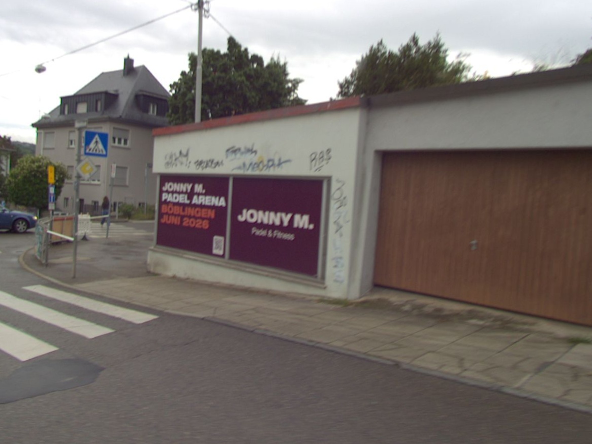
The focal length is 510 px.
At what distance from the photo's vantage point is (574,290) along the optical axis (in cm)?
708

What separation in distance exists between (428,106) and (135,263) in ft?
28.3

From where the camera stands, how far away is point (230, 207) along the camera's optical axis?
422 inches

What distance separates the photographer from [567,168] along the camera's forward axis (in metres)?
7.17

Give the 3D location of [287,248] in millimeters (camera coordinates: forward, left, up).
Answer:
(9735, 181, -491)

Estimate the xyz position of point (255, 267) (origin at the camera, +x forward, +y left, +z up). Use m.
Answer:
(10.16, 0.83, -0.89)

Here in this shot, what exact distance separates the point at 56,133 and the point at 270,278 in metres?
41.3

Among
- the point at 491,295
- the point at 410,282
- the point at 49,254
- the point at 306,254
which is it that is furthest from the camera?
the point at 49,254

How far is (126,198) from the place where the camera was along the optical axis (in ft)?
132

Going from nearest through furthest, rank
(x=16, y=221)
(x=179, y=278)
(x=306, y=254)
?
(x=306, y=254) → (x=179, y=278) → (x=16, y=221)

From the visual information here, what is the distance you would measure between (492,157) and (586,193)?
1.25m

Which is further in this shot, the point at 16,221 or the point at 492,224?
the point at 16,221

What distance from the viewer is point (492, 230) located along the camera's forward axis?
7.74m

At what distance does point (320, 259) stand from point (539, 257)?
3.39 m

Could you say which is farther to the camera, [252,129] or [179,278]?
[179,278]

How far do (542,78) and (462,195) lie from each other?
1850 millimetres

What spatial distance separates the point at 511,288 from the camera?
758 centimetres

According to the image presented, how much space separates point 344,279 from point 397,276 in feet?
2.77

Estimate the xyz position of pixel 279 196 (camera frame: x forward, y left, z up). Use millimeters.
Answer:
(9848, 331, 478)

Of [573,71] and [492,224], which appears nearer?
[573,71]

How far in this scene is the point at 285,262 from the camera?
981cm

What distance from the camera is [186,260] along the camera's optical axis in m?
11.5

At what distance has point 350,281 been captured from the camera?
28.6ft
